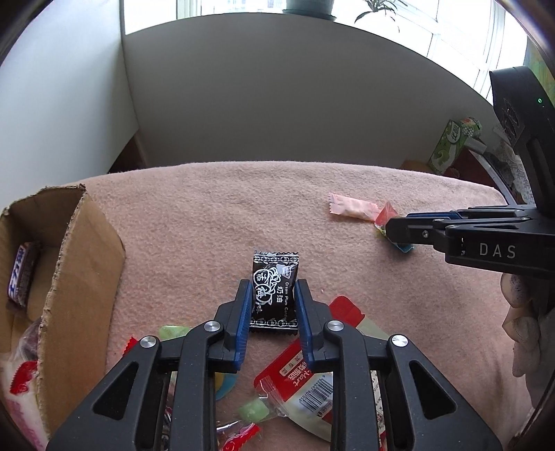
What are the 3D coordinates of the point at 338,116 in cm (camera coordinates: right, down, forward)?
(19.7, -34.3, 56.1)

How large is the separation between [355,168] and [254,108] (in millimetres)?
441

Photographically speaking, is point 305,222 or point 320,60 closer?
point 305,222

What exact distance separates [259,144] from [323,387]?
64.0 cm

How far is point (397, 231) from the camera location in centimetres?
13.9

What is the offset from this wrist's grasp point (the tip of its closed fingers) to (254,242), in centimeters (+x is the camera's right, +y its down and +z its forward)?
(-1.3, -2.6, 1.7)

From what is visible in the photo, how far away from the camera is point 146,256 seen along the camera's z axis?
132mm

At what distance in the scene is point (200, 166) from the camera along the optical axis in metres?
0.191

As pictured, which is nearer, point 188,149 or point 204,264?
point 204,264

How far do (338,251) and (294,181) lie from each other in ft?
0.251

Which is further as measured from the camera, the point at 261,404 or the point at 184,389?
the point at 261,404

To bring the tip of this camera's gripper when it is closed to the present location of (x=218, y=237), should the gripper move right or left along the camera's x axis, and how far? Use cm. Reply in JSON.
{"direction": "left", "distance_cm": 3.9}

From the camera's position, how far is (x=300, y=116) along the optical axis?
55.5 centimetres

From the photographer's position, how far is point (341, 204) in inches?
6.68

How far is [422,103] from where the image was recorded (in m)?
0.495

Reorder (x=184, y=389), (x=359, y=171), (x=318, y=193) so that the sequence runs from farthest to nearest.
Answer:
1. (x=359, y=171)
2. (x=318, y=193)
3. (x=184, y=389)

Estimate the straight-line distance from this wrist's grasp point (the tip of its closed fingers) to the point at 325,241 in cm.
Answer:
5.1

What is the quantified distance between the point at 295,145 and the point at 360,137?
0.736ft

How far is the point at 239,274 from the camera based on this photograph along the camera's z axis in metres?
0.132

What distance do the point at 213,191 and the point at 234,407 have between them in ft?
0.521

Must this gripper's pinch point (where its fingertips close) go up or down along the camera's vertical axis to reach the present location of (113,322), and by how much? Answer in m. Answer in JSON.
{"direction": "down", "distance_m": 0.026}

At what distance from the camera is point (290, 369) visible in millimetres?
99

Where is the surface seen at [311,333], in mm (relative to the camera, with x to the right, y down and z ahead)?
(15, 40, 75)

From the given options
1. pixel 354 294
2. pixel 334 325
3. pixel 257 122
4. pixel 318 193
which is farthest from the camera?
pixel 257 122

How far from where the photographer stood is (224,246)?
143mm

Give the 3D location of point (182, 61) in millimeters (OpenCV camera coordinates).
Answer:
(-231, -428, 379)

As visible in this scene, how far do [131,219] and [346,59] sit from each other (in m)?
0.607
